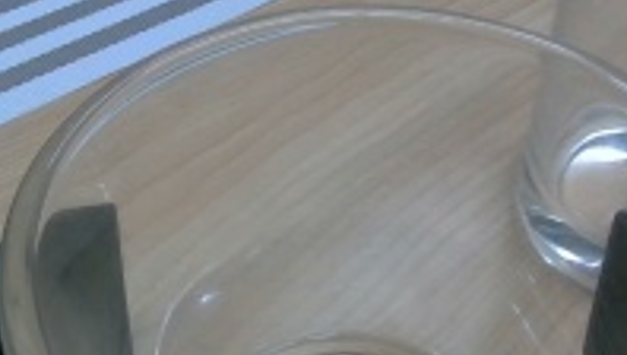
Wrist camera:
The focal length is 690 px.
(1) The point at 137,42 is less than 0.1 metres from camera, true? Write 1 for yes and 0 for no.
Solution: 0
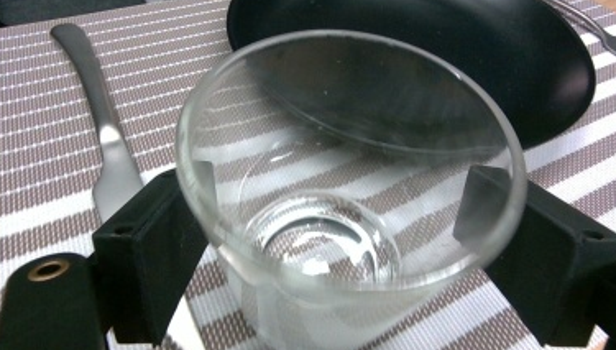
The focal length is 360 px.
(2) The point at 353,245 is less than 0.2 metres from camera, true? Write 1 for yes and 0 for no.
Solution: 1
